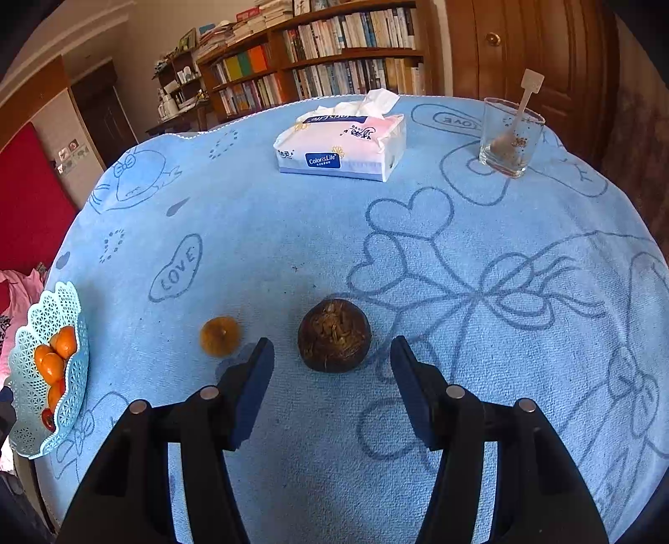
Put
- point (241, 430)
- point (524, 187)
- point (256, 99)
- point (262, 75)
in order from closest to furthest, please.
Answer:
point (241, 430) → point (524, 187) → point (262, 75) → point (256, 99)

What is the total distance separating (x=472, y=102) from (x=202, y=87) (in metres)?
2.52

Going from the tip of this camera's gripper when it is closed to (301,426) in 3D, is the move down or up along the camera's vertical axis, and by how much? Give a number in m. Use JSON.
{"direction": "down", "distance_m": 0.044}

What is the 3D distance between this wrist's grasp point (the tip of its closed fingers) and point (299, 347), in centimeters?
2.0

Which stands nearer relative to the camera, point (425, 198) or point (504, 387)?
point (504, 387)

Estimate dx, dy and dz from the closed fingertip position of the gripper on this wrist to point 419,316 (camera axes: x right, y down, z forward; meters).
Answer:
(0.051, -0.013, 0.017)

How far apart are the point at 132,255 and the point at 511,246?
1.291 ft

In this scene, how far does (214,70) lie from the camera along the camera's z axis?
131.7cm

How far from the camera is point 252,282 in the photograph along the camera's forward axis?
0.617 ft

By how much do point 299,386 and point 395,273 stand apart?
94 millimetres

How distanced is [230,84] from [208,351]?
197.0cm

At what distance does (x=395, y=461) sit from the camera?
0.10 meters

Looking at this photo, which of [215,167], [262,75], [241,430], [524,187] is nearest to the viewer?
[241,430]

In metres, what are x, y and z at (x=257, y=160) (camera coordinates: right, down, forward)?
(-0.100, -0.155, 0.312)

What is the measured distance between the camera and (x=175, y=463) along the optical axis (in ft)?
0.36

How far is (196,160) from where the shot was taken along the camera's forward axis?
37.8 centimetres

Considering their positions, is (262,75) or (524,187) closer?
(524,187)

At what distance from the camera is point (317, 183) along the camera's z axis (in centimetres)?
24.7

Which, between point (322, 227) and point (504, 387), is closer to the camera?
point (504, 387)

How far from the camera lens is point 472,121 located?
29.0 cm

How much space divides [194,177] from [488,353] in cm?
41.7

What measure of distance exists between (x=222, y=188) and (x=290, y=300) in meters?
0.20

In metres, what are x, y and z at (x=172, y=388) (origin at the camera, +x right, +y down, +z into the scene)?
(-0.112, 0.079, 0.143)

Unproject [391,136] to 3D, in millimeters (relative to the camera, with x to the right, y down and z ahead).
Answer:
(56, -132, 214)

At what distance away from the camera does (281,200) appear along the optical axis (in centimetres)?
24.2

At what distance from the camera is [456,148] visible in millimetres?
254

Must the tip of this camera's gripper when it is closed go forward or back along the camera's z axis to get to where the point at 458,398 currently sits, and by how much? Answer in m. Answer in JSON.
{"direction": "back", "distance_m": 0.060}
